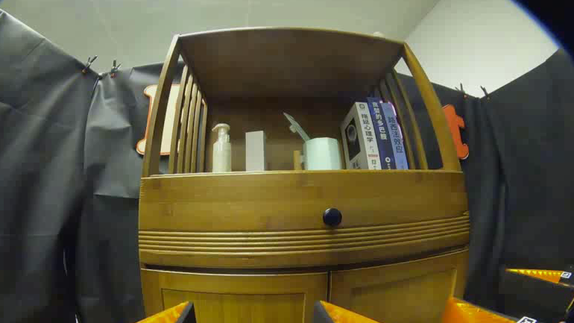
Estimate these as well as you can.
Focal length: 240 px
From where the camera sits, does pixel column 48, row 175 lie nearer than pixel column 265, row 238?
No
Tell me how far into the scene pixel column 376, row 110 sits, measured from the camera. Answer in inches. Roughly is fine. Reply in plain English.
Looking through the camera, pixel column 376, row 110 is about 23 in away.
I need to know which of pixel column 84, row 295 and pixel column 216, row 285 is farther from the camera. Reply in plain English.
Of the two, pixel column 84, row 295 and pixel column 216, row 285, the farther is pixel column 84, row 295.
What is the distance between pixel column 333, row 283 and pixel column 256, row 144, measured point to point, in inches? Roughly is fine. Reply in plain English.
As the crow flies, pixel column 333, row 283 to pixel column 256, row 144 is 17 in.
Please tell me the depth of pixel column 333, row 283 as seen from the camera. Answer in inches. Roughly is fine. Reply in plain English.
The camera is separated from pixel column 333, row 283 by 11 in.
